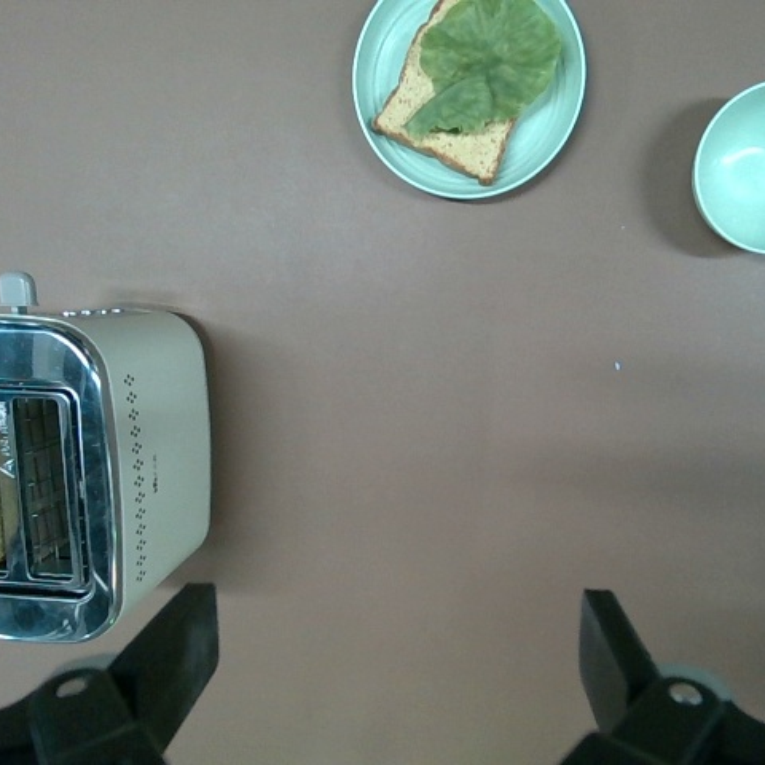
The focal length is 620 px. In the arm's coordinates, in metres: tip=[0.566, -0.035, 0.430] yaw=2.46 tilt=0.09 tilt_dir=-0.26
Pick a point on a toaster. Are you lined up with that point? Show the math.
Toaster: pixel (91, 394)
Going straight down, the gripper lands at: (463, 399)
Error right in the image ≈ -0.257 m
Error up in the image ≈ 0.030 m
Image right, in the arm's axes = (cos(yaw), sin(yaw)) = (cos(2.46), sin(2.46)) = (-0.777, 0.630)
Image up, in the arm's axes = (-sin(yaw), cos(yaw)) = (-0.630, -0.777)
Move = error right * image right + error up * image up = -0.257 * (-0.777, 0.630) + 0.030 * (-0.630, -0.777) = (0.181, -0.185) m
Target = tip + move = (0.566, -0.035) + (0.181, -0.185) = (0.747, -0.220) m
Length of the move = sqrt(0.181^2 + (-0.185)^2) = 0.259 m
Lined up (within 0.02 m)? 0.259 >= 0.02, so no
